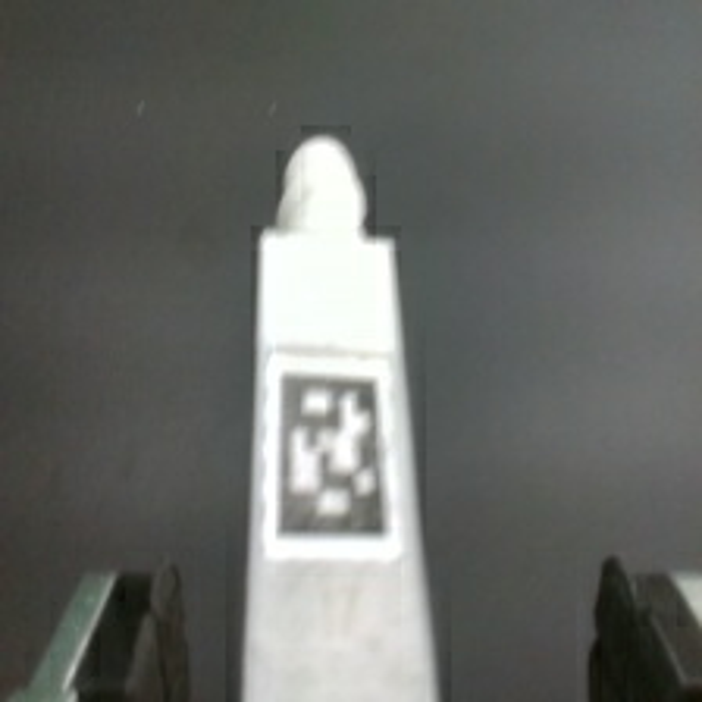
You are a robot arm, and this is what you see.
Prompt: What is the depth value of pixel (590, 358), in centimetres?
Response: 15.3 cm

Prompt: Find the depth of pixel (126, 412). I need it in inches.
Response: 5.1 in

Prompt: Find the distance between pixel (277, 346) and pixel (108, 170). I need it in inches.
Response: 3.4 in

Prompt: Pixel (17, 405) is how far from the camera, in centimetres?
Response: 12.6 cm

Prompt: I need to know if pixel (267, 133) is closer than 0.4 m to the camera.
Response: yep

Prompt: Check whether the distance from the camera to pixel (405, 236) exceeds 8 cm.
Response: yep

